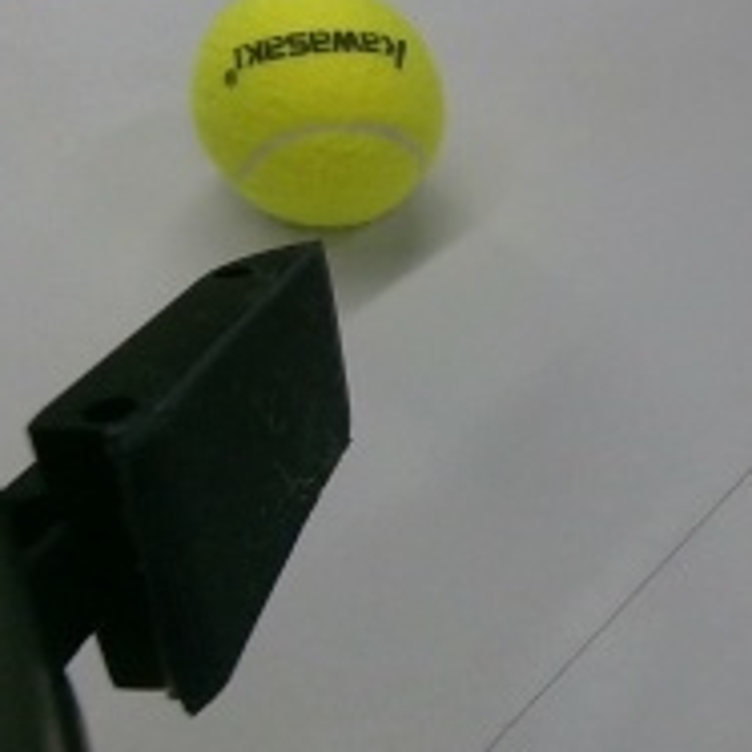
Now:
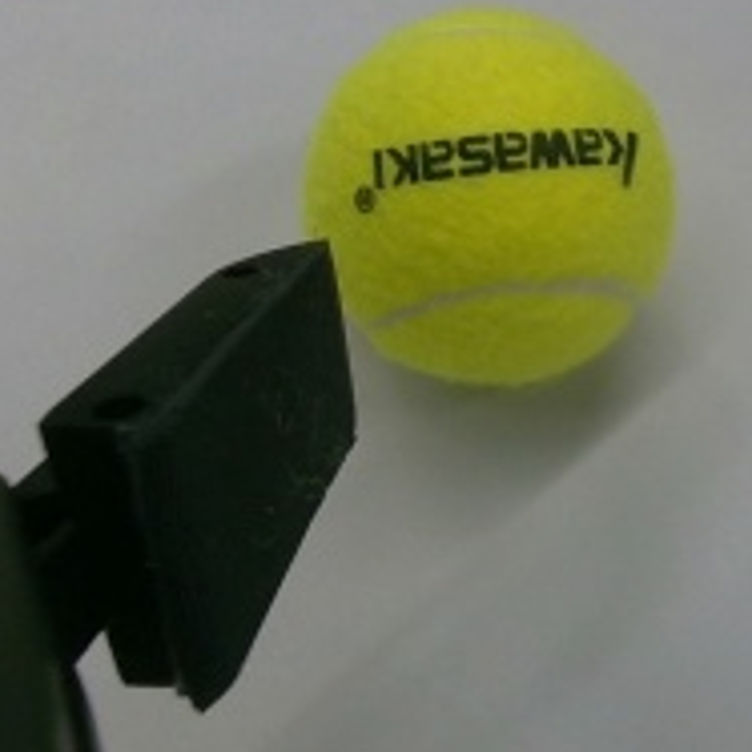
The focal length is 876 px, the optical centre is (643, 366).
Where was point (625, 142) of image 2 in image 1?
[396, 44]
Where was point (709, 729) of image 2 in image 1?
[489, 429]
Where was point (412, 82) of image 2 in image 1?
[257, 8]
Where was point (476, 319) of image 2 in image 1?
[306, 150]
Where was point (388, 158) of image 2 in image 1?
[243, 50]
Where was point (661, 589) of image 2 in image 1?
[455, 352]
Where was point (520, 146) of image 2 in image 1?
[326, 39]
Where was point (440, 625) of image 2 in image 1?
hidden
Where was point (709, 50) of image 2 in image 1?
[493, 42]
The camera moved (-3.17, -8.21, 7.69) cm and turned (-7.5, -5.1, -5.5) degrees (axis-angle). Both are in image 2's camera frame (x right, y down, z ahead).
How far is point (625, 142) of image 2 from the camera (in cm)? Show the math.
Match in image 1: (396, 44)
Lens distortion: small
Corrected for the turn = (396, 44) rotated by (7.5, 5.1, 5.5) degrees = (505, -105)
Disparity in y = -105 - 142 = -247 px
Pixels from centre = -105 - 366 = -471 px
Depth = (focal length * move down - pixels from centre * move ahead) / disparity = (876 * (-8.21) - (-471) * 7.69) / (-247) = (-7191.96 - (-3621.99)) / (-247) = -3569.97 / (-247) = 14.5 cm
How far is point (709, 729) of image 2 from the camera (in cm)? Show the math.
Match in image 1: (489, 429)
Lens distortion: small
Corrected for the turn = (489, 429) rotated by (7.5, 5.1, 5.5) degrees = (569, 303)
Disparity in y = 303 - 729 = -426 px
Pixels from centre = 303 - 366 = -63 px
Depth = (focal length * move down - pixels from centre * move ahead) / disparity = (876 * (-8.21) - (-63) * 7.69) / (-426) = (-7191.96 - (-484.47)) / (-426) = -6707.49 / (-426) = 15.7 cm
